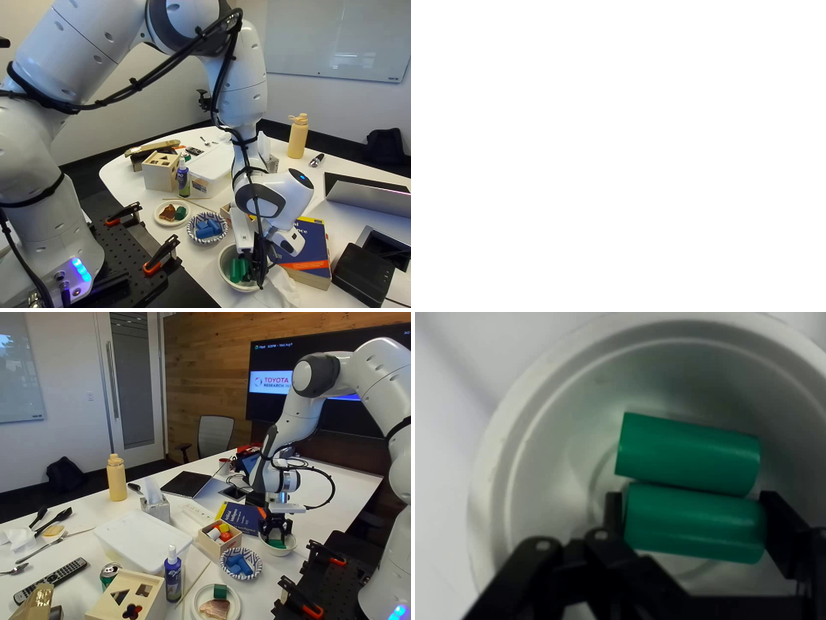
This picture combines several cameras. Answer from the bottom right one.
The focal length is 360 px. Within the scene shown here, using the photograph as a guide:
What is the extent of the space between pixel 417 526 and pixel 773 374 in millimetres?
179

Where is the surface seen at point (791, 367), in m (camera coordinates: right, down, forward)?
(0.064, -0.037, 0.136)

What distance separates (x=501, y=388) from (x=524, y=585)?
118 mm

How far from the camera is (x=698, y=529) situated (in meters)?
0.152

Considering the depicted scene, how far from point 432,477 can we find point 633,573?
5.22 inches

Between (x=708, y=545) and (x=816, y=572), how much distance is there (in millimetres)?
62

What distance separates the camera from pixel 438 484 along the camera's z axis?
0.597 ft

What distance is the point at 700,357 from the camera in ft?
0.468

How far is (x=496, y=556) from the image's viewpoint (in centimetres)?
13.1

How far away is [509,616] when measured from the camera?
8.5 cm

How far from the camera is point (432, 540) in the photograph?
182 mm

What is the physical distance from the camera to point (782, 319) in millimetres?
191

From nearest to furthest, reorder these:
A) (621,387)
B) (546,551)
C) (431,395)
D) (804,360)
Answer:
(546,551) → (804,360) → (621,387) → (431,395)

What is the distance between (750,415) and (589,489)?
84mm

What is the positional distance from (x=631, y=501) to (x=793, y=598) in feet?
0.244

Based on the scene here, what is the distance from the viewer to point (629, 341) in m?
0.131

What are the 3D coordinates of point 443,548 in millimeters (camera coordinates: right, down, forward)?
(-89, 41, 182)

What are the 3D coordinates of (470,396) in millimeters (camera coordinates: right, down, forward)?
(-75, -35, 182)

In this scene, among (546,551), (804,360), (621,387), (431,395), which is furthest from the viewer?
(431,395)

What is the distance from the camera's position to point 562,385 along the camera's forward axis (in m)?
0.134

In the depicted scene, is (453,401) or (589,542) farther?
(453,401)

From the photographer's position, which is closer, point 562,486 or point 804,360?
point 804,360
